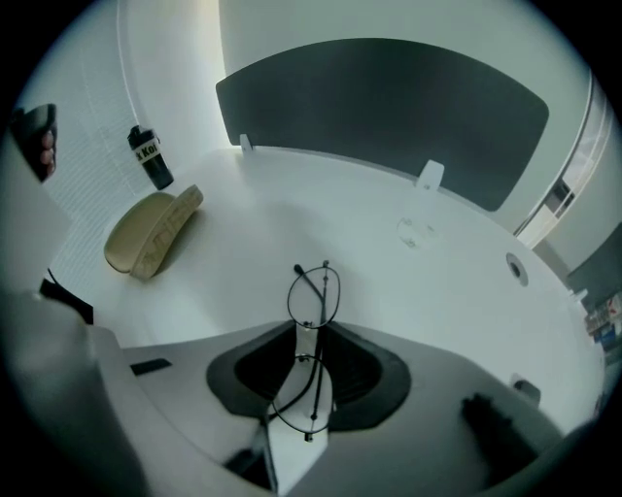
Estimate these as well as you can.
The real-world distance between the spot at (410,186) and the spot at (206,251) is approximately 33.0 cm.
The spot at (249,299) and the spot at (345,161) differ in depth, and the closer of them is the spot at (249,299).
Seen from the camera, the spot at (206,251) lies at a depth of 14.4 cm.
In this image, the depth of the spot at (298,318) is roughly 10.7 cm.
